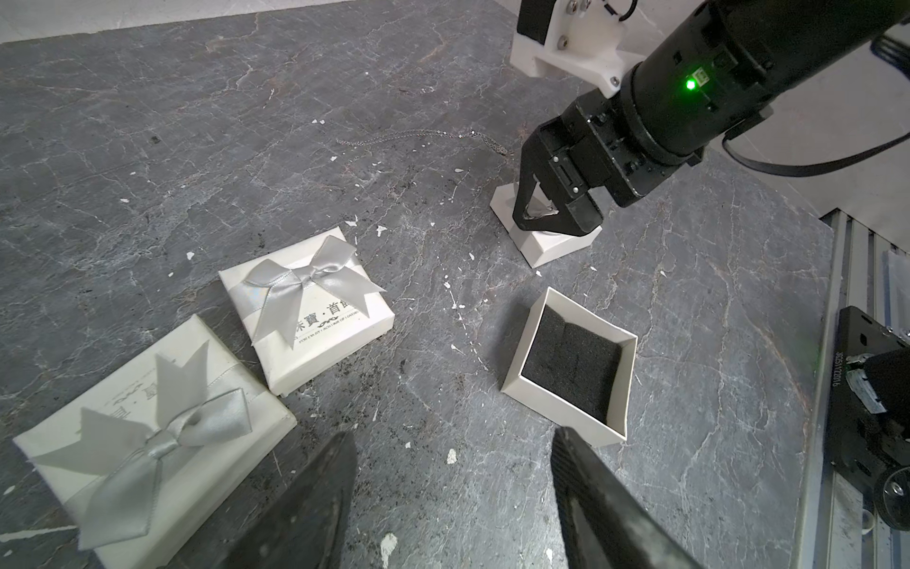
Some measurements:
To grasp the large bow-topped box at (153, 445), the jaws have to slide left.
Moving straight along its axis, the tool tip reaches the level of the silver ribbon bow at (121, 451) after twenty-five millimetres.
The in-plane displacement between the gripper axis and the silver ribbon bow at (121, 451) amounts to one hundred forty-one millimetres to the left and thirty-six millimetres down.
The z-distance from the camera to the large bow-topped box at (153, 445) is one hundred thirty-seven millimetres.
